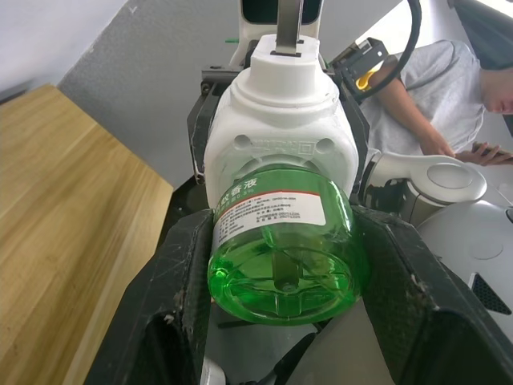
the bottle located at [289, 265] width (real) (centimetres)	3.6
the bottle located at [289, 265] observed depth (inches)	2.9
